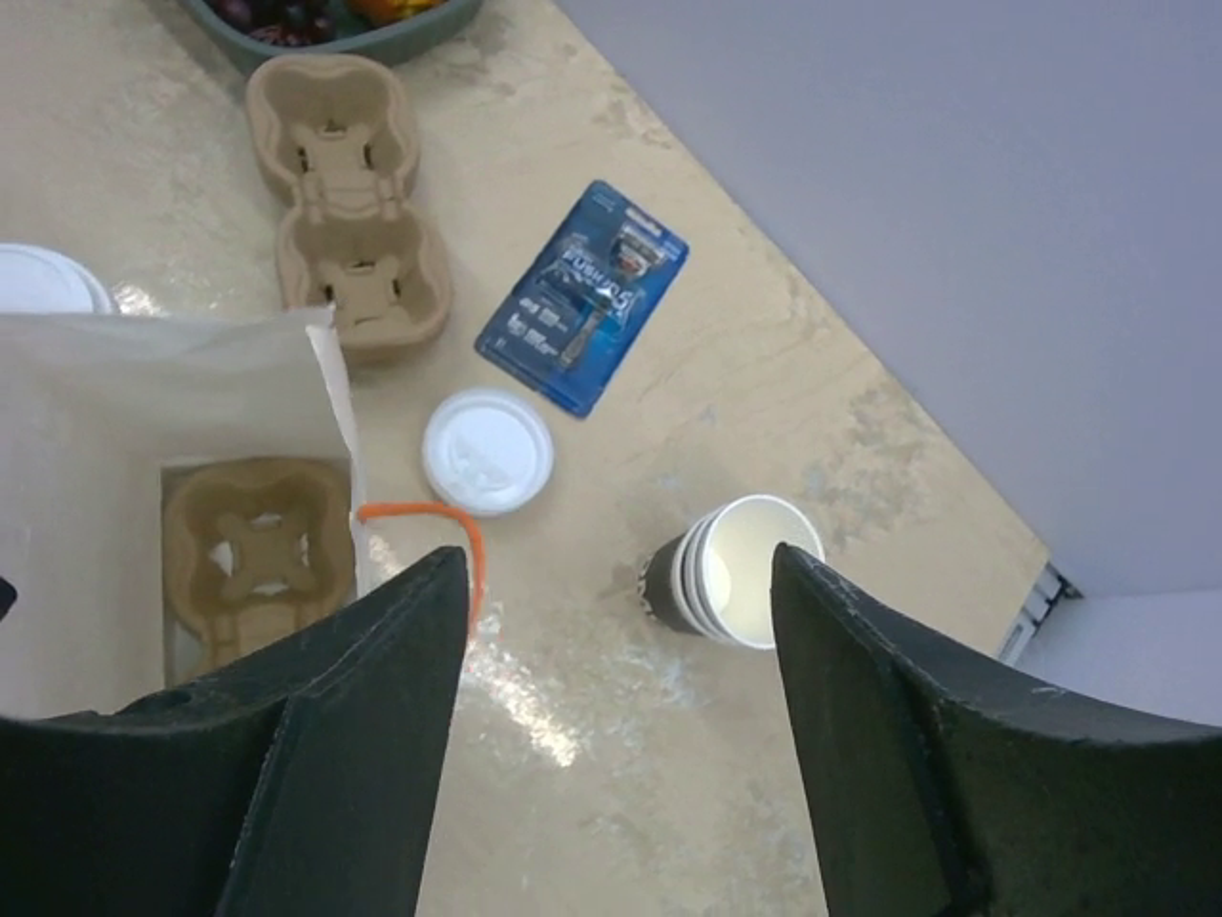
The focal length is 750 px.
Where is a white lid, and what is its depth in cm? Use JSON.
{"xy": [489, 453], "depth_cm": 54.2}
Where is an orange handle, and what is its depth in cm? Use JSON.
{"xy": [413, 511], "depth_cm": 52.9}
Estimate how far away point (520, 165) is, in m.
0.625
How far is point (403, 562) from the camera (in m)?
0.521
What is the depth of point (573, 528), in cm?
56.8
